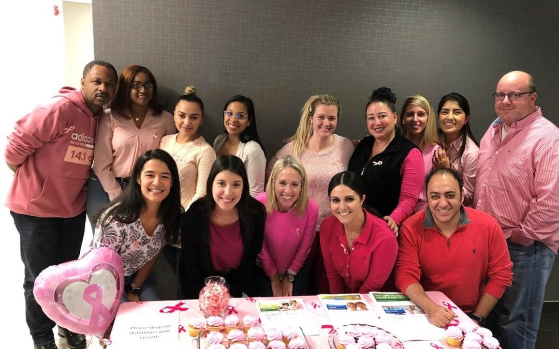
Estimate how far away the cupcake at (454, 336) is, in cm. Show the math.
Edges: (454, 326), (454, 347)
True size ≈ 8.2 cm
Apparent size = 347 - 326 = 21 px
Focal length ≈ 370 px
Depth = focal length × true size / apparent size = 370 × 8.2 / 21 = 144.5 cm
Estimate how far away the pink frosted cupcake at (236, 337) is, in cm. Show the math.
Edges: (227, 336), (245, 336)
True size ≈ 6.9 cm
Apparent size = 245 - 227 = 18 px
Depth = focal length × true size / apparent size = 370 × 6.9 / 18 = 141.8 cm
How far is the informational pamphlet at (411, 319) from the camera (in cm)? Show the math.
Edges: (372, 292), (427, 340)
True size ≈ 32.1 cm
Apparent size = √((427 - 372)² + (340 - 292)²) = 73 px
Depth = focal length × true size / apparent size = 370 × 32.1 / 73 = 162.7 cm
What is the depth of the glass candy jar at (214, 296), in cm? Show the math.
Edges: (214, 276), (214, 316)
True size ≈ 16.6 cm
Apparent size = 316 - 276 = 40 px
Depth = focal length × true size / apparent size = 370 × 16.6 / 40 = 153.6 cm
